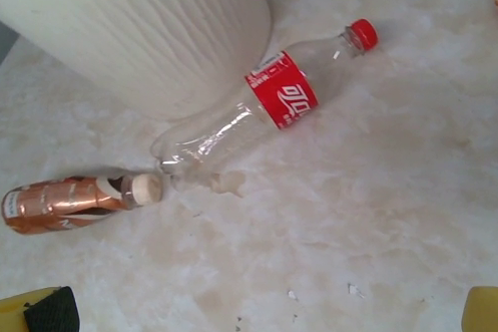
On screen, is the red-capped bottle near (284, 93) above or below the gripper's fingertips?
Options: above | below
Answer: above
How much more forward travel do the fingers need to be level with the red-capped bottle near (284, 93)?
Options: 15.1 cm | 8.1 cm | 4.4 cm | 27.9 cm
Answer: 27.9 cm
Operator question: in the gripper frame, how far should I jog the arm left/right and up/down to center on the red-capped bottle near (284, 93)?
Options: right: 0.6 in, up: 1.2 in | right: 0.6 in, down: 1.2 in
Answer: right: 0.6 in, down: 1.2 in
